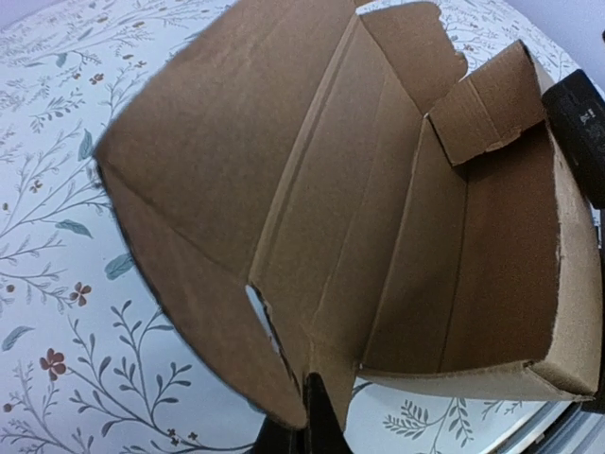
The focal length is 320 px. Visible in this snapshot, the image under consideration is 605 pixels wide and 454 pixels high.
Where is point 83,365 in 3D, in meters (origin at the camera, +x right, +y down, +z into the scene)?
(-0.119, 0.079, 0.138)

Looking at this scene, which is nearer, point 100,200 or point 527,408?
point 527,408

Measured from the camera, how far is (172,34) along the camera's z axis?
282 mm

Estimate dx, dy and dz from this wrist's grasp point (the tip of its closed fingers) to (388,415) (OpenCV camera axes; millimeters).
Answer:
(45, 46, 48)

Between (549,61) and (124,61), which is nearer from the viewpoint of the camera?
(124,61)

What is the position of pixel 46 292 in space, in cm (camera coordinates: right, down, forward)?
(-15.6, 4.3, 15.4)

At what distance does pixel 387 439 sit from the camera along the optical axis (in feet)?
0.441

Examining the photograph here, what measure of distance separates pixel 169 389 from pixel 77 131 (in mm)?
209

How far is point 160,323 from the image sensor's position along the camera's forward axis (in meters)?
0.155

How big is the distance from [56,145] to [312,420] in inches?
10.57

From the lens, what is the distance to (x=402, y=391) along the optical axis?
0.146 m

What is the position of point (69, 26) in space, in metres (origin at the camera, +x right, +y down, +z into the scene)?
(-0.311, -0.264, 0.303)

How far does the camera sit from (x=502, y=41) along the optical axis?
34.8 cm

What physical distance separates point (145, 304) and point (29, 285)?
0.291ft

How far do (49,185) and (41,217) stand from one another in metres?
0.026

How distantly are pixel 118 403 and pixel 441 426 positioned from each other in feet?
0.561

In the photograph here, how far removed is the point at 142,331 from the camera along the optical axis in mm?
152

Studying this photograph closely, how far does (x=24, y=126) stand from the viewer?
0.709ft

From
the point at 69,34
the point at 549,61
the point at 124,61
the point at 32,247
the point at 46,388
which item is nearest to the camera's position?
the point at 46,388

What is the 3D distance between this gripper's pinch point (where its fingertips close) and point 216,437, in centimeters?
7.6

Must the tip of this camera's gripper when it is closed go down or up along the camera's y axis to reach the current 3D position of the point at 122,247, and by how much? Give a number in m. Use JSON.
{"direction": "up", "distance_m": 0.038}

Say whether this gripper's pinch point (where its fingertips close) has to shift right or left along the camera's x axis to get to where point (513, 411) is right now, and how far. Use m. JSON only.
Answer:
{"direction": "right", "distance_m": 0.127}

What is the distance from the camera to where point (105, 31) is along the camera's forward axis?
0.290m

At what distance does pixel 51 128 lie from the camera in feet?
0.706

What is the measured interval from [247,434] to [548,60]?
584mm

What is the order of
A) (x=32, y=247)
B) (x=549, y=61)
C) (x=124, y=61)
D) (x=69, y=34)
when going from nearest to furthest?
(x=32, y=247), (x=124, y=61), (x=69, y=34), (x=549, y=61)
